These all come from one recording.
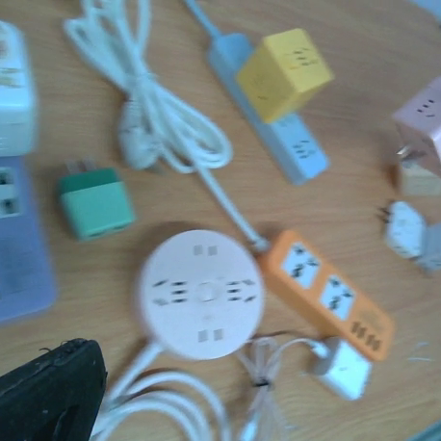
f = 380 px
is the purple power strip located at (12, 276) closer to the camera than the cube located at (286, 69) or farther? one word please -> closer
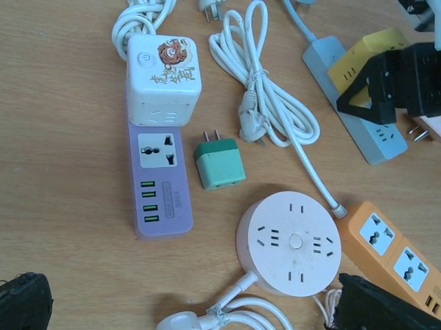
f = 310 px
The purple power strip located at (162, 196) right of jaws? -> no
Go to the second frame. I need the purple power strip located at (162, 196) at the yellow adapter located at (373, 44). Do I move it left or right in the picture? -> right
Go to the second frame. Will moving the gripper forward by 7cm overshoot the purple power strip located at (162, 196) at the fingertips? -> no
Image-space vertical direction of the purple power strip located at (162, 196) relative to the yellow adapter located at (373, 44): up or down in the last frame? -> down
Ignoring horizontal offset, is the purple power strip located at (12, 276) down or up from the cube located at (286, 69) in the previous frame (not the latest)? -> down
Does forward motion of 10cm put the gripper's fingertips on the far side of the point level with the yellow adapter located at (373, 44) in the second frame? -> no
